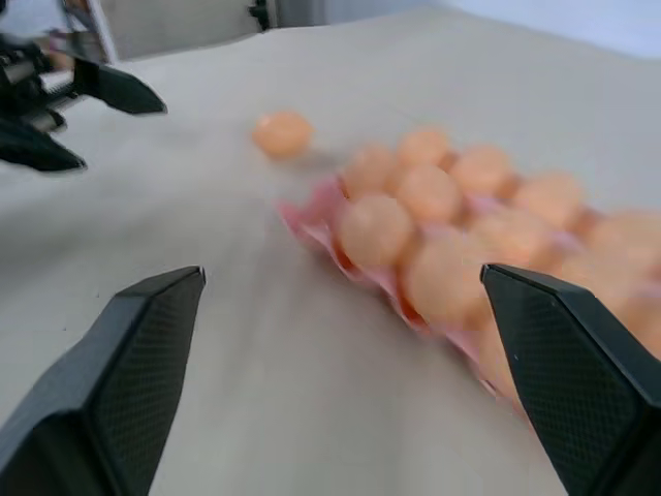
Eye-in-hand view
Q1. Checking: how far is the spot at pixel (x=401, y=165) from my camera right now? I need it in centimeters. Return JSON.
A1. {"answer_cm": 25.1}

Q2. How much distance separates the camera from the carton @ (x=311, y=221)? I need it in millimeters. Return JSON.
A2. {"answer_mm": 247}

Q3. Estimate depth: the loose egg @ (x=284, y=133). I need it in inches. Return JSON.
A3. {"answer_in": 12.7}

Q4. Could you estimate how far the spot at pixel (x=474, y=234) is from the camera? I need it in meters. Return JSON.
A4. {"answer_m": 0.195}

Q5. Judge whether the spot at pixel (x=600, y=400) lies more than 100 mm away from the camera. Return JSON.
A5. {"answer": false}

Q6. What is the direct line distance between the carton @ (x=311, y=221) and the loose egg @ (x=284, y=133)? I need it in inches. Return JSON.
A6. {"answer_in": 4.3}

